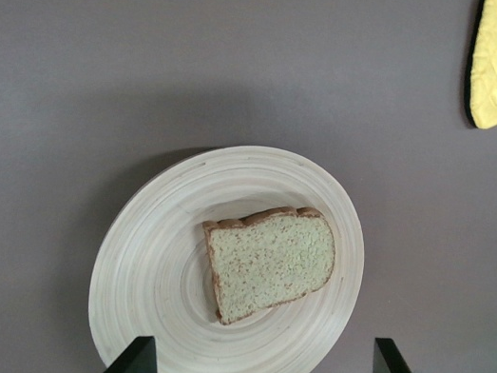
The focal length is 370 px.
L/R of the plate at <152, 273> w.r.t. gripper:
left
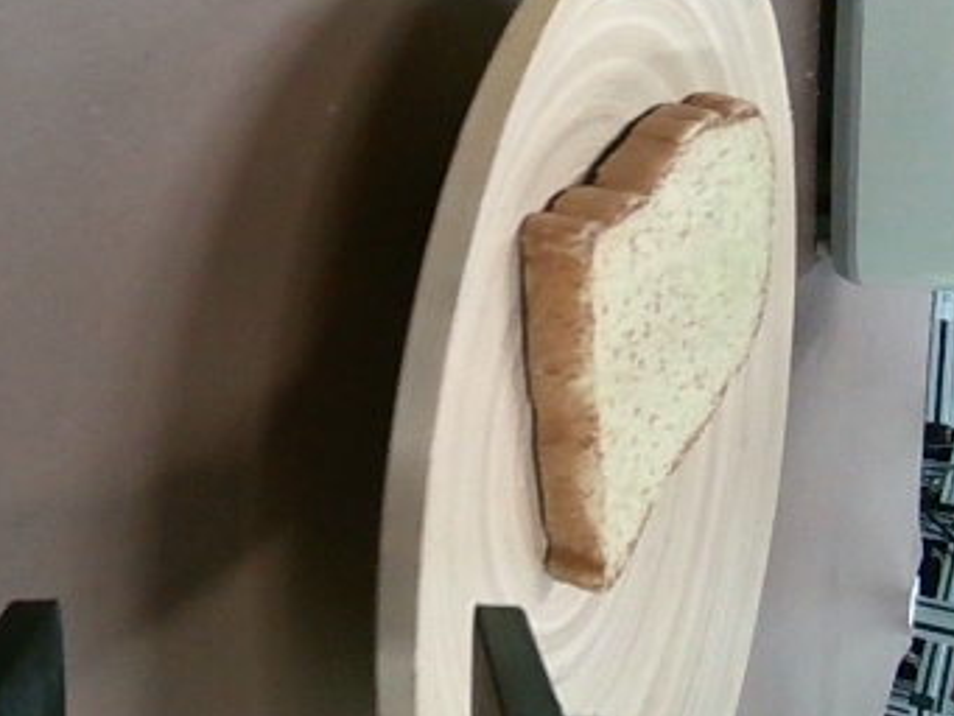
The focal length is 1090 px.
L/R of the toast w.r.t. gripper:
right
